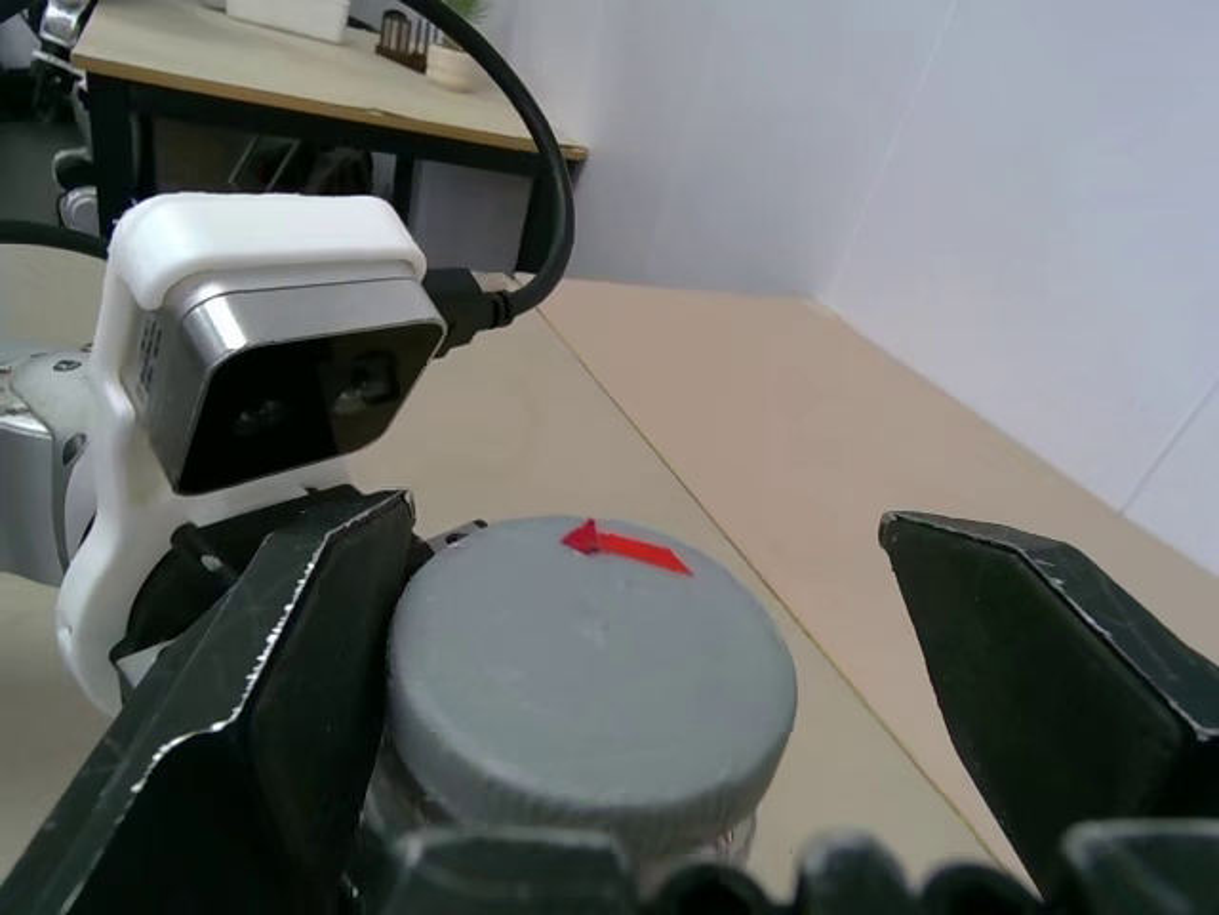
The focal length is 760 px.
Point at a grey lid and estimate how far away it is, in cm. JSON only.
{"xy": [587, 673], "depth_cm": 7.9}
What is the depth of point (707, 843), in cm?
7.1
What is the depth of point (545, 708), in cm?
7.5
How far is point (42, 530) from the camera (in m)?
0.15
